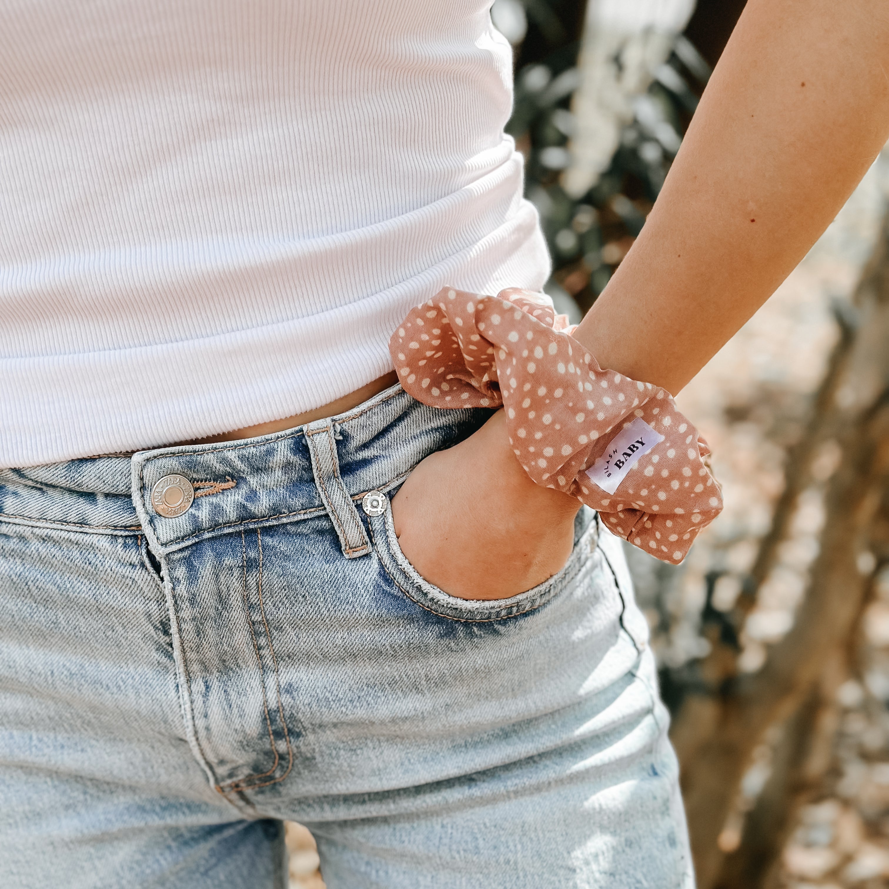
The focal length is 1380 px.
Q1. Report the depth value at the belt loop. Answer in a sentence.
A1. Along the camera's viewing axis, the belt loop is 53.1 centimeters out.

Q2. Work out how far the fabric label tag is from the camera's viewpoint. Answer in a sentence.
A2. From the lens, the fabric label tag is about 53.0 centimeters away.

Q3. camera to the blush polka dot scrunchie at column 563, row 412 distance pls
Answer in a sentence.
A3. The scene depth at the blush polka dot scrunchie at column 563, row 412 is 51.3 centimeters.

